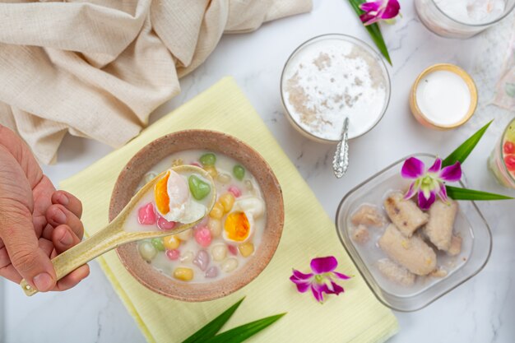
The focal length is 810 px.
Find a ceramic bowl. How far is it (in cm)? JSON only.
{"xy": [215, 146], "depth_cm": 70.5}
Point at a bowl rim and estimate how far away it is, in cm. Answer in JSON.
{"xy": [238, 274], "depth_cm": 68.7}
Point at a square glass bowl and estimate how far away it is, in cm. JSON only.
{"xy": [373, 252], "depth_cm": 74.7}
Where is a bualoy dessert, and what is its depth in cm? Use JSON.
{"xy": [216, 225], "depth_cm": 69.9}
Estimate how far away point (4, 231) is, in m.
0.59
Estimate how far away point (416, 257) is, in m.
0.73
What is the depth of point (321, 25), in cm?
77.9
